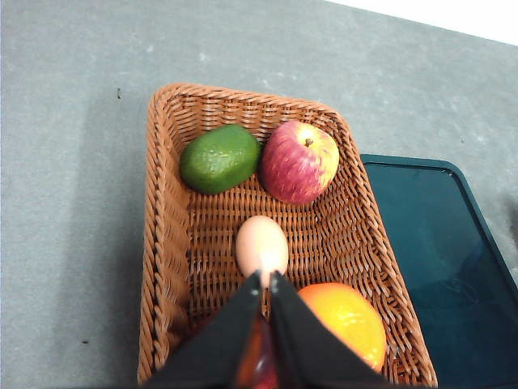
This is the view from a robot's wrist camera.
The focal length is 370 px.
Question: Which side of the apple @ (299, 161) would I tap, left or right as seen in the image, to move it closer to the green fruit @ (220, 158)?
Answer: right

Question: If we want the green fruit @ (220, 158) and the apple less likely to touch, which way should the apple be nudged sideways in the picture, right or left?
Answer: right

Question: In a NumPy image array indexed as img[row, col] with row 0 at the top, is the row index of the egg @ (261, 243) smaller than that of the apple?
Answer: no

